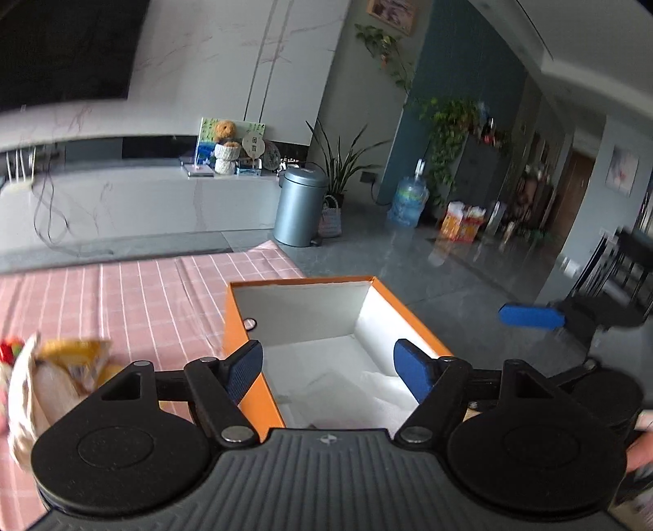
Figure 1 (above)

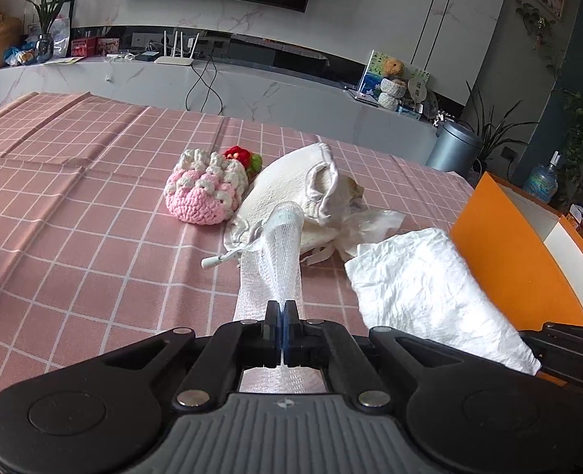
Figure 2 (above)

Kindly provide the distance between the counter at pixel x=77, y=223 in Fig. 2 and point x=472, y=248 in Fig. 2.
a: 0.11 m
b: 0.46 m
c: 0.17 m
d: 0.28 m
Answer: b
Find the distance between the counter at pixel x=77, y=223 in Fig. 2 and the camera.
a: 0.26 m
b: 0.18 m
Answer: a
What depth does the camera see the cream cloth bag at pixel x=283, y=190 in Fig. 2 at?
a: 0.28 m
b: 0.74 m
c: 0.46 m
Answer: a
